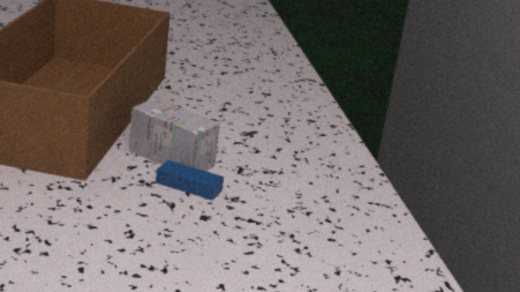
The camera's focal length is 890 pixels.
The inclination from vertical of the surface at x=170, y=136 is 0°.
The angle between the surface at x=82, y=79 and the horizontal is 0°.
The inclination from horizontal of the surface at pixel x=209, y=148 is 90°.
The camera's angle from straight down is 65°.
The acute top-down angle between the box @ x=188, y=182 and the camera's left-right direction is 22°.
